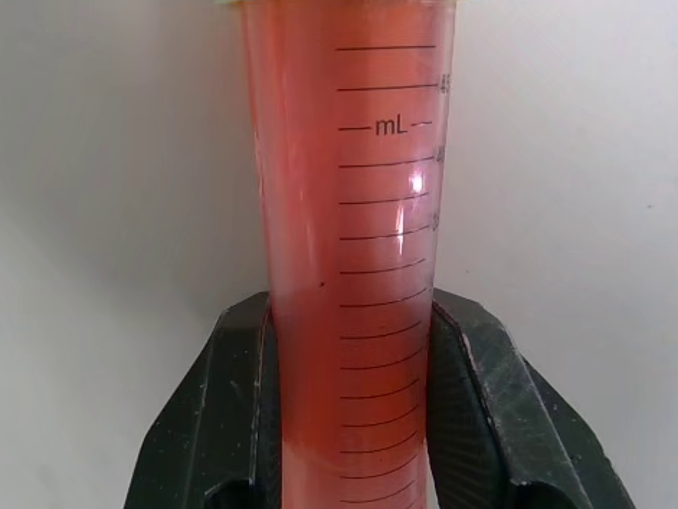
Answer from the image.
straight-line distance the tube near (344, 199) to pixel (405, 220) (millimeters): 9
distance between pixel (674, 181) and pixel (303, 128) (millimeters): 72
z offset pixel (674, 181) from the tube near (344, 199) (millimeters): 31
pixel (362, 85) distance to camera (millimeters): 68
pixel (405, 220) distance to camera (millimeters): 76
straight-line distance pixel (500, 332) to pixel (362, 85) (millimeters): 38
nearer the camera, pixel (622, 112) or pixel (531, 396): pixel (531, 396)
pixel (500, 332) z distance from camera (millimeters): 79
